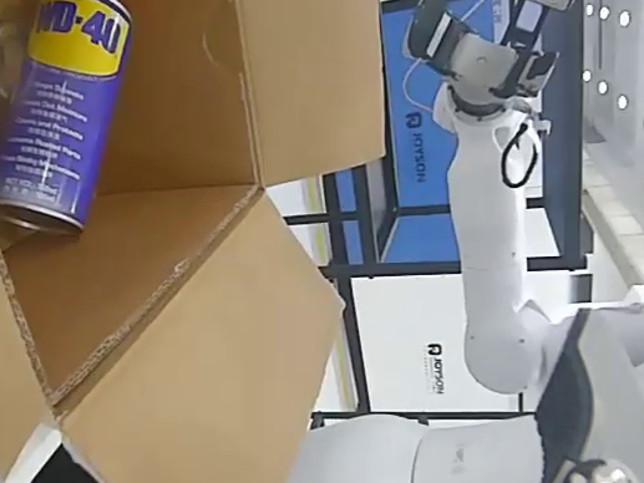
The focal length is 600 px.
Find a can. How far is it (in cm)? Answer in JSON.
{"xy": [41, 179], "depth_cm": 37.2}
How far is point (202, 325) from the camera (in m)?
0.323
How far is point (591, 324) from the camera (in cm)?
11.8
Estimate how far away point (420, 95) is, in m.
2.950
